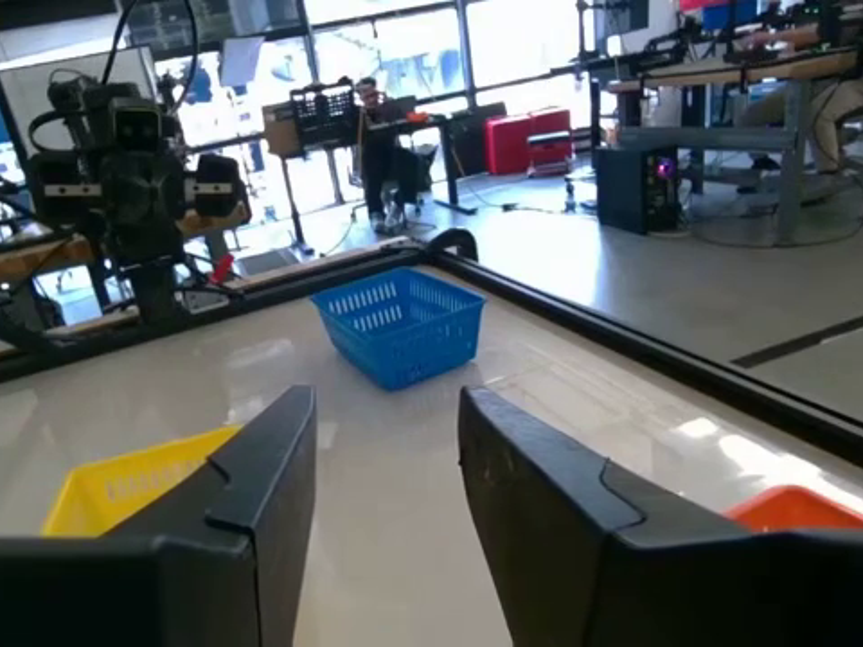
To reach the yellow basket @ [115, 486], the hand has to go left.
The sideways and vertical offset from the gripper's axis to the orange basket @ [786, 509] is 16.8 cm right and 9.9 cm down.
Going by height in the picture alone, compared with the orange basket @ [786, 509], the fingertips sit higher.
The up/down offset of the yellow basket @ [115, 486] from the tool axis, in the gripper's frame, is 16.8 cm down.
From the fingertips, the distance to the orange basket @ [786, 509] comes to 21.8 cm.
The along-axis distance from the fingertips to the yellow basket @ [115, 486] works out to 20.6 cm.
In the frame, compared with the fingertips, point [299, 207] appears higher.
